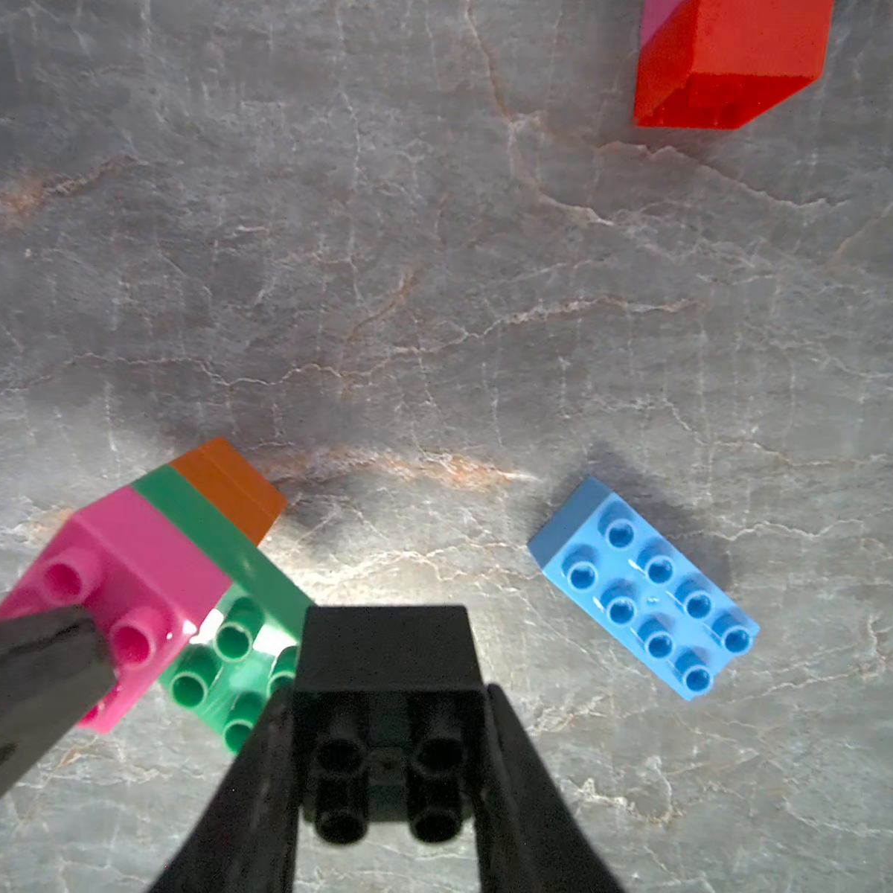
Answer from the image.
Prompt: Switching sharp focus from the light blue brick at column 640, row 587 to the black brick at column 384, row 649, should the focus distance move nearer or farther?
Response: Nearer

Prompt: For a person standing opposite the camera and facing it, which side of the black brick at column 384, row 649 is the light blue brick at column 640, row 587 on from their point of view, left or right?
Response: Left

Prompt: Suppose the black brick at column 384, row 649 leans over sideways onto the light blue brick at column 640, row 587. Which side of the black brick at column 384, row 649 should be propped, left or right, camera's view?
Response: Right

